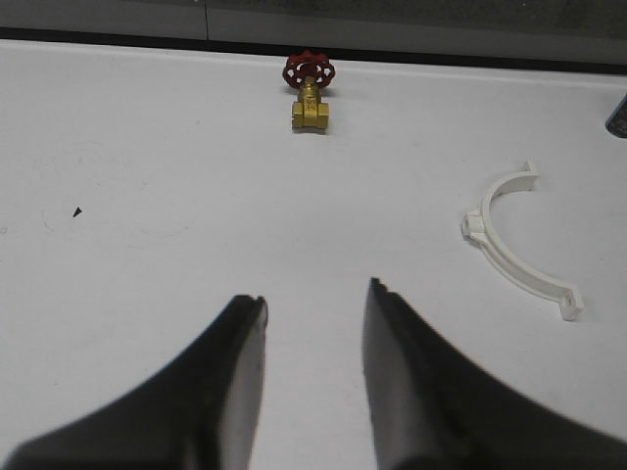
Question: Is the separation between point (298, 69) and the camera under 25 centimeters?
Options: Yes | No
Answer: No

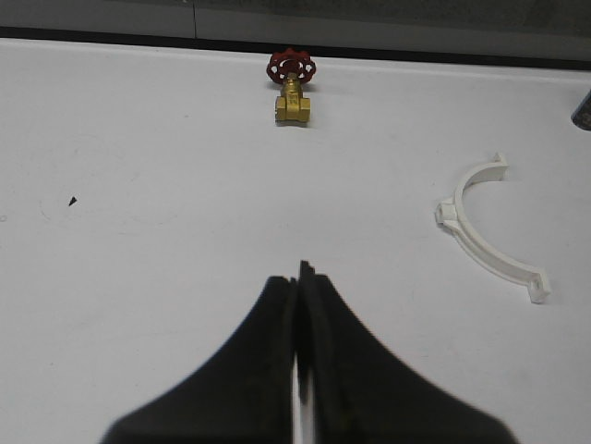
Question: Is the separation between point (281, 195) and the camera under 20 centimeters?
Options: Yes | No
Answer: No

